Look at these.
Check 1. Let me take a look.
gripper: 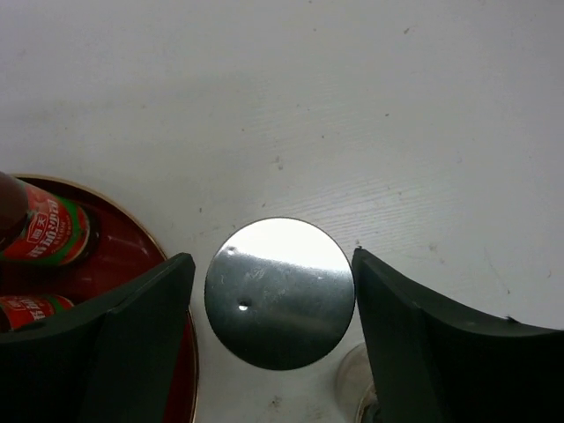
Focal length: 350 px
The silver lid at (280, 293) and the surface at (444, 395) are 0.072 m apart.
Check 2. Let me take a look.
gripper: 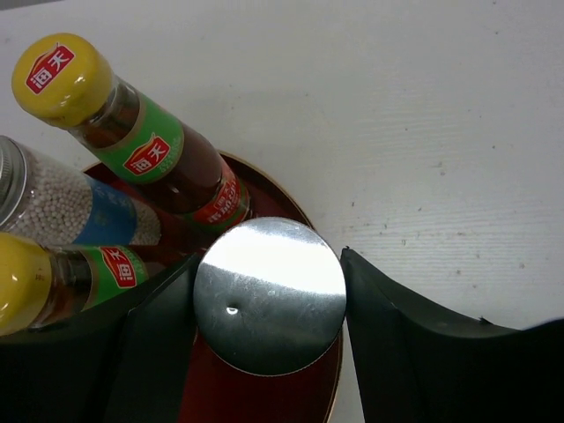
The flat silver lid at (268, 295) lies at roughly 0.124 m from the camera.
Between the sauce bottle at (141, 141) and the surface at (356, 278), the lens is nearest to the surface at (356, 278).
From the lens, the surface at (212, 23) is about 0.358 m away.
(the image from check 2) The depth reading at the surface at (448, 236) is 0.268 m.
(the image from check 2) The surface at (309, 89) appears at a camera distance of 0.320 m.
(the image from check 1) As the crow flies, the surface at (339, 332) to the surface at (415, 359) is 0.049 m.
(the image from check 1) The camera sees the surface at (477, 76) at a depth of 0.315 m.
